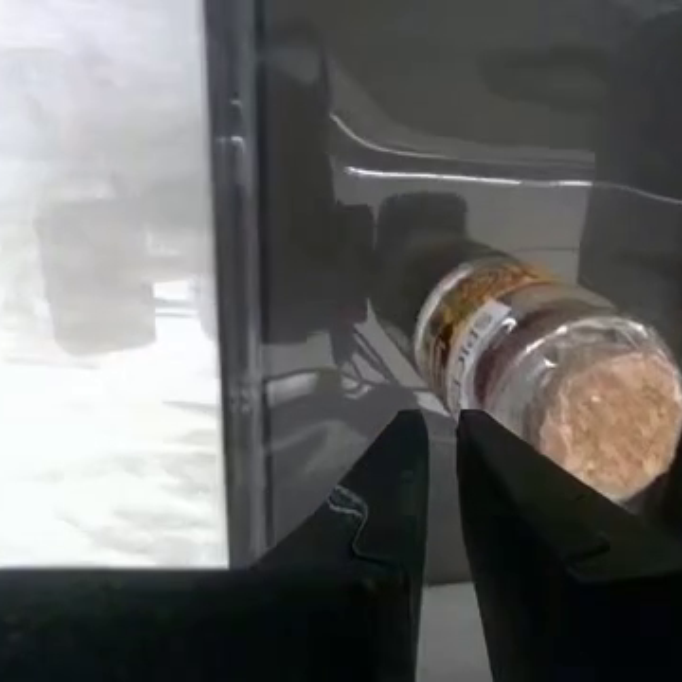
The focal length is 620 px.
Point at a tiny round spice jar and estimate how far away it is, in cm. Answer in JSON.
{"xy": [535, 353], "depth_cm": 12.0}
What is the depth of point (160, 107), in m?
0.13
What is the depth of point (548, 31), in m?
0.14
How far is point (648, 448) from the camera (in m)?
0.12
